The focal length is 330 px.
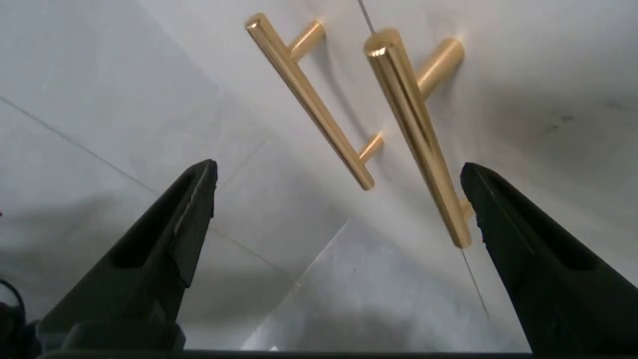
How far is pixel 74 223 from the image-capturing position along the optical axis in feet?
2.289

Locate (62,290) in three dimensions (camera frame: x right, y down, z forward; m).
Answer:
(-0.569, 0.250, 0.726)

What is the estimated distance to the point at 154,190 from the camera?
0.761 metres

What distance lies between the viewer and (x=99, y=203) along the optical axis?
28.01 inches

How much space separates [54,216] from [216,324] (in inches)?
21.18

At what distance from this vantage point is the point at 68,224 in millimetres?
692

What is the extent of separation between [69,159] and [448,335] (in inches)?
33.80

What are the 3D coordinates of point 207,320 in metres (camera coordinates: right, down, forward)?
(-0.325, 0.420, 0.967)

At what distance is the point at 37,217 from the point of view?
65.7 centimetres

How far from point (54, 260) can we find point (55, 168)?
211 millimetres

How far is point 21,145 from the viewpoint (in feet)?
1.969

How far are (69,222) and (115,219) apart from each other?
8.4 centimetres

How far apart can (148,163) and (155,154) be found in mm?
28

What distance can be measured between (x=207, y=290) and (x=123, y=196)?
35.1 centimetres

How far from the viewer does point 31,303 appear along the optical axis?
2.297 feet

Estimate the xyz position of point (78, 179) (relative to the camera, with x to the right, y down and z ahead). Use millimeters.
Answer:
(-493, 1, 671)

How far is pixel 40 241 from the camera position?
26.50 inches

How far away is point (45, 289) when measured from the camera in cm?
70.7
